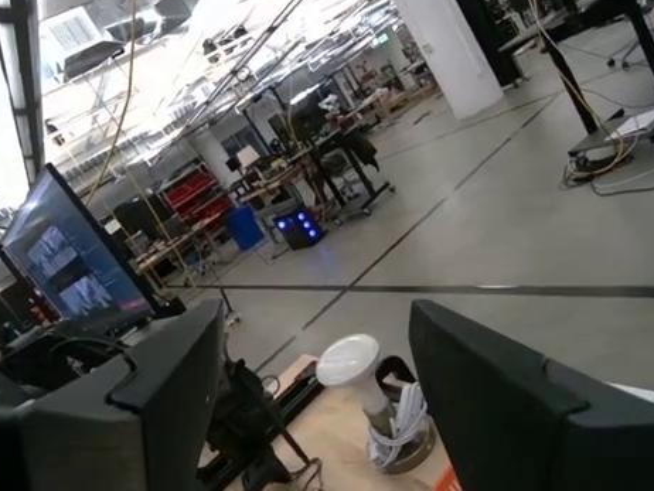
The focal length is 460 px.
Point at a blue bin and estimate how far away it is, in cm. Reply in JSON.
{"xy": [247, 231], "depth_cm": 580.1}
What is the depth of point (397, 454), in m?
0.612
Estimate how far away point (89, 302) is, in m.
1.321
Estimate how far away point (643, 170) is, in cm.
268.2
